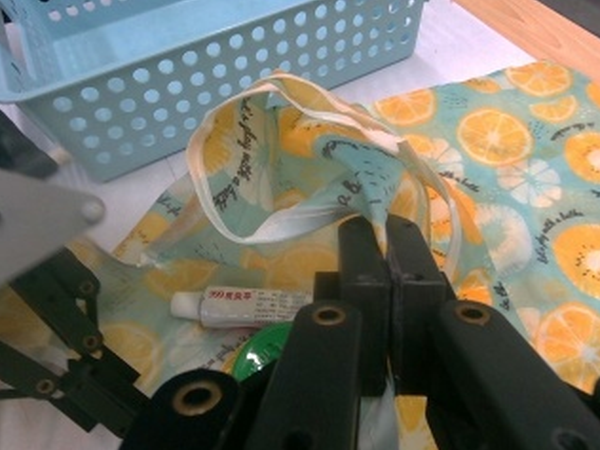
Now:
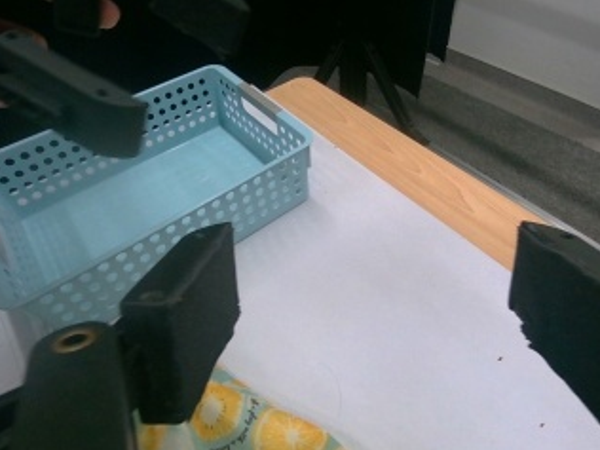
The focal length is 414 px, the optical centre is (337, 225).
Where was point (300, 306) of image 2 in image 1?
hidden
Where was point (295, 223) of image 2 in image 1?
[392, 81]
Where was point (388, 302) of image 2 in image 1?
[519, 192]
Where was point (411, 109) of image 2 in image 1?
hidden
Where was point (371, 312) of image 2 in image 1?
[494, 200]
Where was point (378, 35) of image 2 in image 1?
out of view
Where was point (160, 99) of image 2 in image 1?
out of view
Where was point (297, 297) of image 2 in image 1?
hidden
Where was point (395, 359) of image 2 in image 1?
[528, 265]
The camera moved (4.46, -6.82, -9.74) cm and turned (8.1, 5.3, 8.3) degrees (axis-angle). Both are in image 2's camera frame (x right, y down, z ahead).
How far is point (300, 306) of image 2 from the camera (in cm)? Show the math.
In image 1: hidden, so can't triangulate
Estimated depth ≈ 37.6 cm
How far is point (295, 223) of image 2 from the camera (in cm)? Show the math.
In image 1: (392, 81)
Lens distortion: small
Without the rotation = (392, 81) rotated by (-8.1, -5.3, -8.3) degrees = (336, 141)
Disparity in y = 141 − 223 = -82 px
Pixels from centre = 141 − 225 = -84 px
Depth = (focal length × move down − pixels from centre × move ahead) ÷ disparity = (414 × (-6.82) − (-84) × (-9.74)) ÷ (-82) = (-2823.48 − 818.16) ÷ (-82) = -3641.64 ÷ (-82) = 44.4 cm
